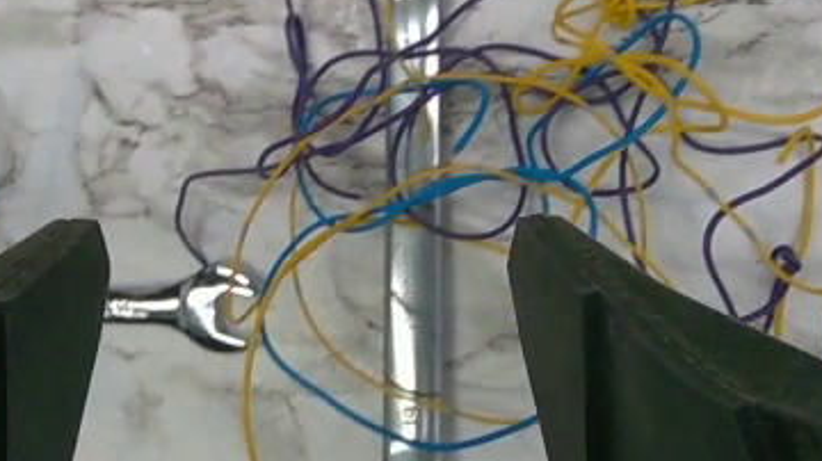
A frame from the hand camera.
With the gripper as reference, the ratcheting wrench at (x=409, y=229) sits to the right.
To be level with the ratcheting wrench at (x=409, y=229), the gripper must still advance 6.7 cm.
